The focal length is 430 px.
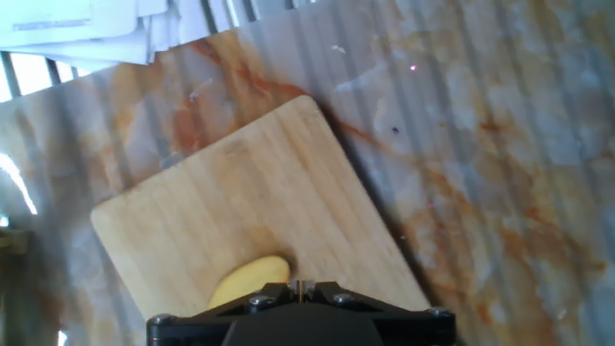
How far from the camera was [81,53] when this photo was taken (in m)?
0.418

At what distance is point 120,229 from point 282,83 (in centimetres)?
20.3

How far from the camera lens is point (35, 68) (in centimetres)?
41.9

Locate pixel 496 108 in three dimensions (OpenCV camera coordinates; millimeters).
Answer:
(185, -61, 434)

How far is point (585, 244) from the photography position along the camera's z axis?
1.419 ft

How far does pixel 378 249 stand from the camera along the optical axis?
40.7 centimetres

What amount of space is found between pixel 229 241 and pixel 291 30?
213mm

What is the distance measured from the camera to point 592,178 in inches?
17.14

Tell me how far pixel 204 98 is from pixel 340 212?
172mm

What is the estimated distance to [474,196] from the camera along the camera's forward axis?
43.0 centimetres

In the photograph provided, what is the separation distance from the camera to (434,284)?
0.424 m

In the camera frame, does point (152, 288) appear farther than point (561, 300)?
No

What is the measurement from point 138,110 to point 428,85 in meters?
0.284

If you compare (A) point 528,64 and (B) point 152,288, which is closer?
(B) point 152,288

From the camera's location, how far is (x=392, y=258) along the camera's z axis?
0.407 meters

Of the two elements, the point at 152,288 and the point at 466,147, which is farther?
the point at 466,147

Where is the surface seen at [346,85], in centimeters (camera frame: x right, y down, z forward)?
(3.6, -8.3, 42.8)

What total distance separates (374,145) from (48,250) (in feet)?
1.071

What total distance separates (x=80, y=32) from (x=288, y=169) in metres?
0.239

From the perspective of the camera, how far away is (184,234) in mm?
400

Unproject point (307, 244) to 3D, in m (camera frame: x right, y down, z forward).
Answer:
(-0.003, 0.070, 0.404)
